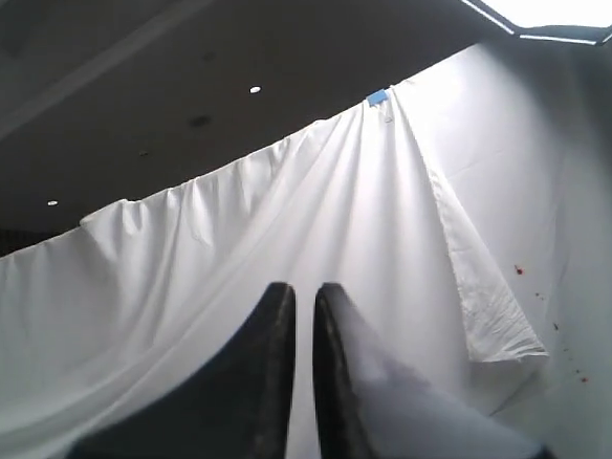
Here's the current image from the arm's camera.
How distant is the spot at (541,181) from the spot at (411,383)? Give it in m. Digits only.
1.194
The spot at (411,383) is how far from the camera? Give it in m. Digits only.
0.077
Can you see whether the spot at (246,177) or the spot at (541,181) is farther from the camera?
spot at (246,177)
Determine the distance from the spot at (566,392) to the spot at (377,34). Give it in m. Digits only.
1.928
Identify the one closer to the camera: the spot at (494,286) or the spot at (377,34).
spot at (494,286)
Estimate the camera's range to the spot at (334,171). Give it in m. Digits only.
1.277
